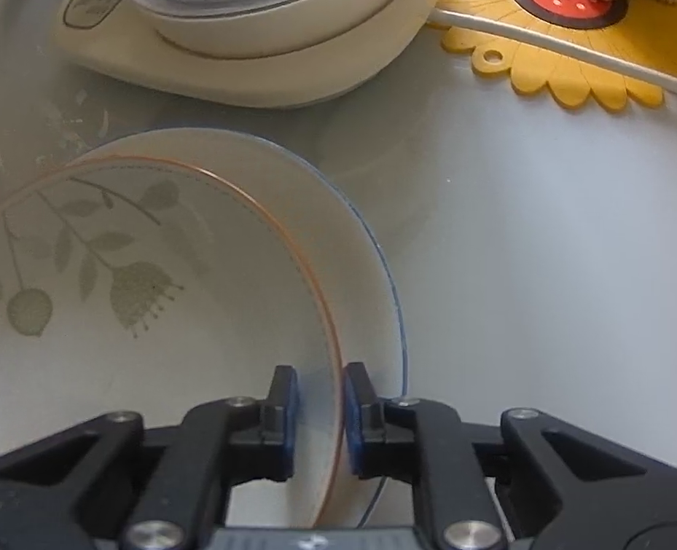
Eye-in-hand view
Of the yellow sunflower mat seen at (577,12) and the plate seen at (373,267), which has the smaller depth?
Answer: the plate
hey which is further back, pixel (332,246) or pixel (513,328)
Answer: pixel (513,328)
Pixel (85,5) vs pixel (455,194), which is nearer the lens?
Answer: pixel (455,194)
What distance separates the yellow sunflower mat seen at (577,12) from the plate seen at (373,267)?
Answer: 20.8 centimeters
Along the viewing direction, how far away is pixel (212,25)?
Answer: 21.4 centimeters
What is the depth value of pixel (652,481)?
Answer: 6.3 centimeters
